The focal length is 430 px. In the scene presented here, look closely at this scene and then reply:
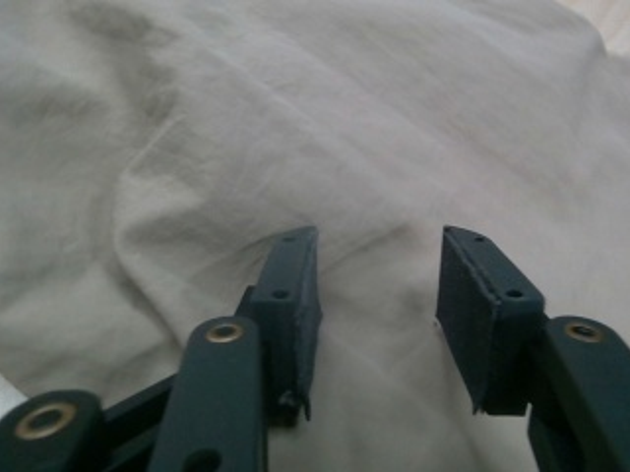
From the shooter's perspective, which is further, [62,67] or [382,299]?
[62,67]

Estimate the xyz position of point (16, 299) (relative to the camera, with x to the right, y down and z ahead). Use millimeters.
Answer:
(-65, 14, 96)

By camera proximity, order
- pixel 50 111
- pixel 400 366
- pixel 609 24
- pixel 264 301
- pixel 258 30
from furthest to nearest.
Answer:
pixel 609 24 → pixel 258 30 → pixel 50 111 → pixel 400 366 → pixel 264 301

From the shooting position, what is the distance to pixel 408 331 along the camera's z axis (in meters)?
0.102

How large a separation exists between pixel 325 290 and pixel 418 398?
33mm

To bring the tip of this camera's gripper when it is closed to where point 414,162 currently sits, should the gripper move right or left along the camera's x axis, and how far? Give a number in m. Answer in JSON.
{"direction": "right", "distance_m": 0.021}

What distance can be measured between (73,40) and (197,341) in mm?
129

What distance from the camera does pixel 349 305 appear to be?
10.5 cm

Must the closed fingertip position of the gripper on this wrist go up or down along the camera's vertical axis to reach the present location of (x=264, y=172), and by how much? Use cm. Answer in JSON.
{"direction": "up", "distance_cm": 2.5}

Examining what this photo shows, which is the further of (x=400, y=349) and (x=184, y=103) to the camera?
(x=184, y=103)

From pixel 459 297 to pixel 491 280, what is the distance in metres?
0.012

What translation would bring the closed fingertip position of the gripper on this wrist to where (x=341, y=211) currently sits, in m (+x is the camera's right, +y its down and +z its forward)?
(-0.008, -0.014, 0.007)

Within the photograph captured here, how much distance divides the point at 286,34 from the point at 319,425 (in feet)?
0.491

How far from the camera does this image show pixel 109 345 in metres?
0.095

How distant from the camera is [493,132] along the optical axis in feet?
0.571

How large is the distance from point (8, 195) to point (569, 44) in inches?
9.83

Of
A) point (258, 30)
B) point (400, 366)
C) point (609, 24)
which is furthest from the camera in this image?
point (609, 24)

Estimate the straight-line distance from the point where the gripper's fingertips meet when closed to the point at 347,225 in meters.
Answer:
0.014

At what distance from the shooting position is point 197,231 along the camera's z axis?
11.0 centimetres

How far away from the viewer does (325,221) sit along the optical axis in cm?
11.8

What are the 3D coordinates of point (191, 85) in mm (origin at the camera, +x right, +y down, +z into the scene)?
(-39, -48, 137)

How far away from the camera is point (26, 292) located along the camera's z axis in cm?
9.7

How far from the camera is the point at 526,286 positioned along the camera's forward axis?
0.075m

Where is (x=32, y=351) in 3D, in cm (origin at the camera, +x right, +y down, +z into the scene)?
(-5.9, 2.4, 9.3)

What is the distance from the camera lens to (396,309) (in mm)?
107

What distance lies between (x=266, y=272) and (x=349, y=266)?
34 millimetres

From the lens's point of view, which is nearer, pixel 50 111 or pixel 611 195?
pixel 50 111
